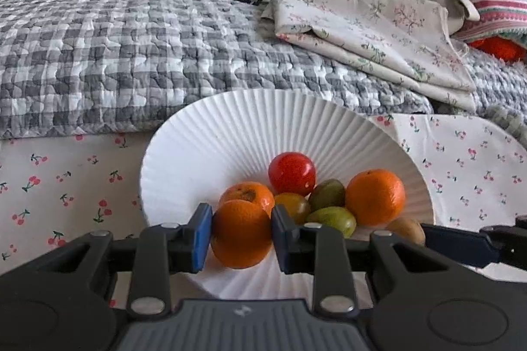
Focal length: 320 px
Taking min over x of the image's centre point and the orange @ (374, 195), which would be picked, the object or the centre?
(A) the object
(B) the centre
B

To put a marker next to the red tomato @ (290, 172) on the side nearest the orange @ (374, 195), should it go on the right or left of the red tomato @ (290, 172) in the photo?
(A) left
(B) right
B

